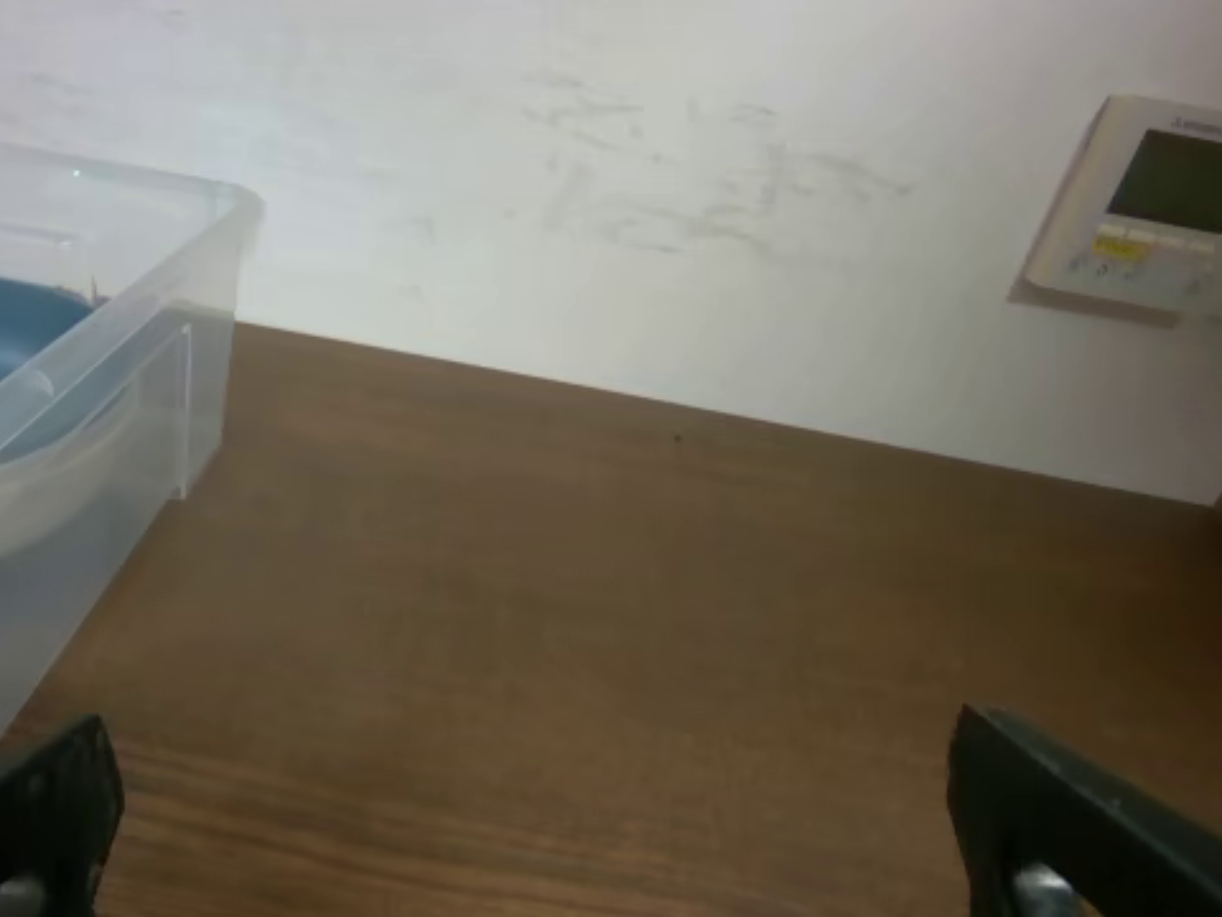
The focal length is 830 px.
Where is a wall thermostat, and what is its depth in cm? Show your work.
Position in the image: (1174, 202)
Endpoints: (1148, 307), (1186, 107)
Apparent span = √((1186 − 1148)² + (307 − 107)²) = 204 px
Physical span ≈ 12.7 cm
Distance from the camera = focal length × physical span / apparent span = 830 × 12.7 / 204 = 51.7 cm
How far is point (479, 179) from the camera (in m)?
0.57
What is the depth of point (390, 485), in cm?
46.2
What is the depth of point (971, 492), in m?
0.59
